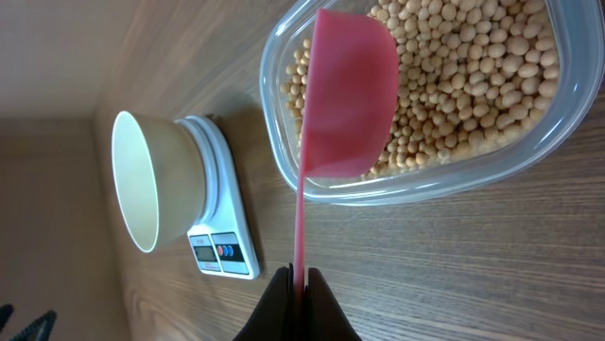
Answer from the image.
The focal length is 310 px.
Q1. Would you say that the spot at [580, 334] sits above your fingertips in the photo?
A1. Nope.

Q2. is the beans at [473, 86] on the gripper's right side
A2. Yep.

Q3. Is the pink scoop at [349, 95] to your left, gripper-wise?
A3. Nope.

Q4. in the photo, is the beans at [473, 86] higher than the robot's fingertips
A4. Yep.

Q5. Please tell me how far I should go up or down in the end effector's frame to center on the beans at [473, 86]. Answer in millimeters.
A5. Up 48 mm.

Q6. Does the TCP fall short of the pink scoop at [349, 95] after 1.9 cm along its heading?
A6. Yep.

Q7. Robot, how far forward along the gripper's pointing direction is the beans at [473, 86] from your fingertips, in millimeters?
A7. 72 mm.

